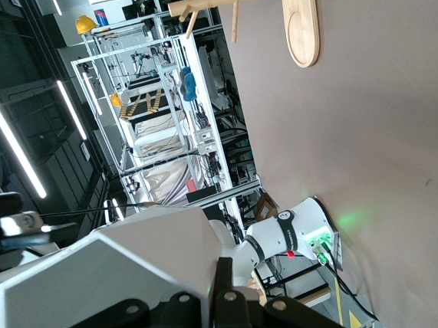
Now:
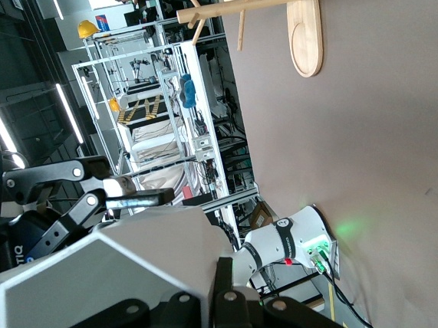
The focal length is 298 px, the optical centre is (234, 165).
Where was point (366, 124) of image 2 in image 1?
[364, 114]
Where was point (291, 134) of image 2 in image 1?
[291, 126]
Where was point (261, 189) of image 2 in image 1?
[263, 181]
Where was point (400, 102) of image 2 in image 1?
[398, 91]
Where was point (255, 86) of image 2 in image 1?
[254, 78]
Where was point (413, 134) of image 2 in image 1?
[412, 124]
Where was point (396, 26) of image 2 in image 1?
[392, 12]
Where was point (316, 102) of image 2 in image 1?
[314, 92]
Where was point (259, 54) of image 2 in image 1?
[257, 45]
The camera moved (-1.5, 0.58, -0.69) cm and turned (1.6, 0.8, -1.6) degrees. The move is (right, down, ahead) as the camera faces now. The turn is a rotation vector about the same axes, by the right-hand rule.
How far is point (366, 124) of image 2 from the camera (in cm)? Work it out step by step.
In image 1: (364, 114)
Lens distortion: small
With the camera's turn undone = (364, 114) rotated by (-1.6, -0.8, 1.6) degrees = (360, 126)
Parallax in x = 360 - 366 = -6 px, too small to triangulate
Depth ≈ 61.0 cm
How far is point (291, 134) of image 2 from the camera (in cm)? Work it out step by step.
In image 1: (291, 126)
Lens distortion: small
With the camera's turn undone = (291, 126) rotated by (-1.6, -0.8, 1.6) degrees = (287, 136)
Parallax in x = 287 - 291 = -4 px, too small to triangulate
Depth ≈ 99.6 cm
